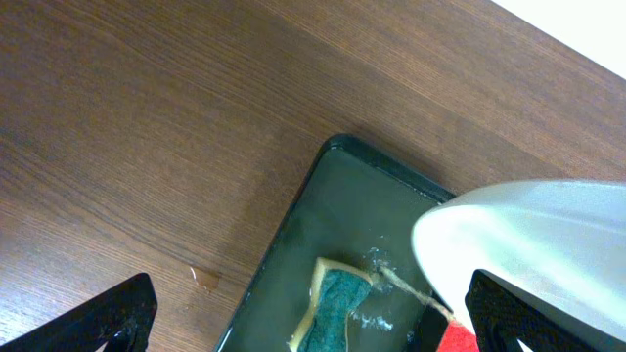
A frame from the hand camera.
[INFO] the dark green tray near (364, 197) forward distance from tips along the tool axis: 22 centimetres
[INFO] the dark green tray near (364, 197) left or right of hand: right
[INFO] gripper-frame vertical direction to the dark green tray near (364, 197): down
